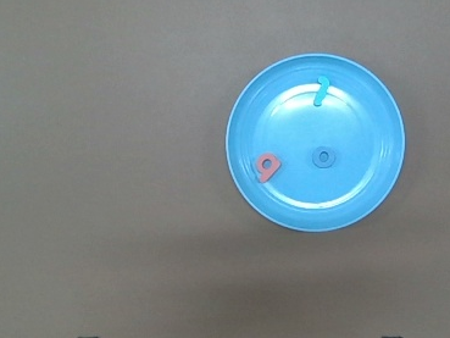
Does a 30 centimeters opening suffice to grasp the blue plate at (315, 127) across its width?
Yes
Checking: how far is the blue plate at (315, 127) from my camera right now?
0.541 meters
